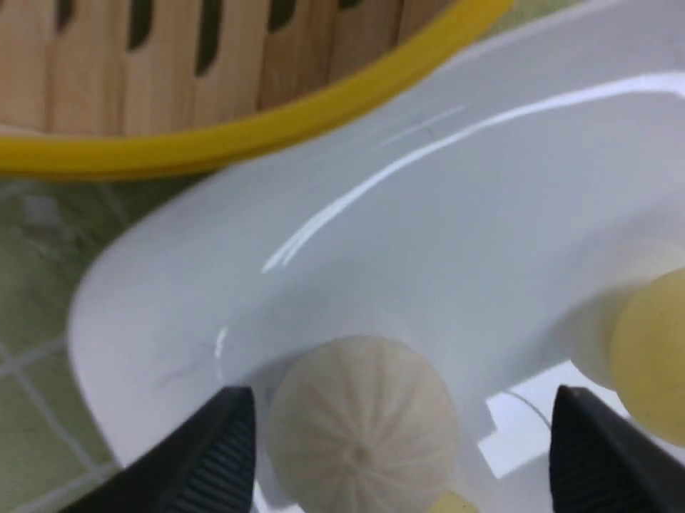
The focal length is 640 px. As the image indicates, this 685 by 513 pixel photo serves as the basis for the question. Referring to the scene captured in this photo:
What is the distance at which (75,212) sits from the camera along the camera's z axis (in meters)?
0.169

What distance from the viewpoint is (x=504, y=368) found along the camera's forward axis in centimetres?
19.7

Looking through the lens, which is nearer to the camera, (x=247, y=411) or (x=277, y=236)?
(x=247, y=411)

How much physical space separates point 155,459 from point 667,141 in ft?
0.544

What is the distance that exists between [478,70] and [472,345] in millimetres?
81

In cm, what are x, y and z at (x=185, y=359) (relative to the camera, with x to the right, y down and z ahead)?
(-4.1, 2.7, 17.4)

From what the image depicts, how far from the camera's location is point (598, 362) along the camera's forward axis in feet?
0.661

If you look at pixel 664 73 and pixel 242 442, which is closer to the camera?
pixel 242 442

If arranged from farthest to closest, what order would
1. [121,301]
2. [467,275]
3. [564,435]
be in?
[467,275] → [121,301] → [564,435]

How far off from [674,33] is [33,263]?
176 mm

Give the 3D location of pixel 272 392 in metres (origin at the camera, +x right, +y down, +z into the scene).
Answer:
(-0.020, 0.039, 0.186)

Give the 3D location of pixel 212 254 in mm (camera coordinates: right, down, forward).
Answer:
(-32, 0, 163)

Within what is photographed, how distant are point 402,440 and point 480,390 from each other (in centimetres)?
5.3

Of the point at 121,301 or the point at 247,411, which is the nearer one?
the point at 247,411

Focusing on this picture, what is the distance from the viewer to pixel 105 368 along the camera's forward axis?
6.17 inches

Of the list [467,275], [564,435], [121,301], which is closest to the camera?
[564,435]

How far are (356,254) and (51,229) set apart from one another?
79 millimetres

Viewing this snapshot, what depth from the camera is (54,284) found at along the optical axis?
174 millimetres

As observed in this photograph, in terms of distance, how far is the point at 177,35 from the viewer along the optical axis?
0.510 ft

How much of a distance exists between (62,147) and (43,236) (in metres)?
0.080

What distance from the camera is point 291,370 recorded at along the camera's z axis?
17.2 cm

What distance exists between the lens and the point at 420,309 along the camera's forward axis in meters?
0.187

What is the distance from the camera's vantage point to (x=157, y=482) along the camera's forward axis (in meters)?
0.083
